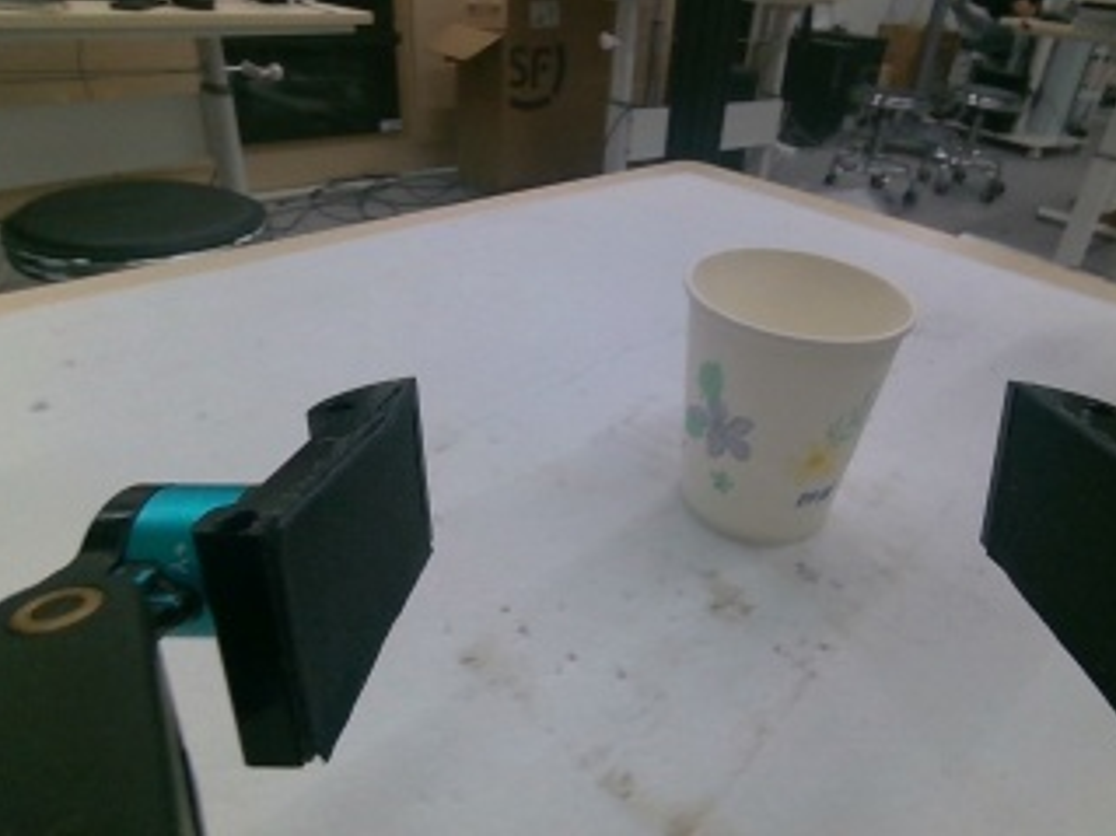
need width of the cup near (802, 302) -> 6 centimetres.
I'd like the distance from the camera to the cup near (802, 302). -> 26 centimetres.
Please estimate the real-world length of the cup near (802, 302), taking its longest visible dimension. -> 10 centimetres.
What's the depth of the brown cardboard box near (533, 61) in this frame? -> 247 centimetres.
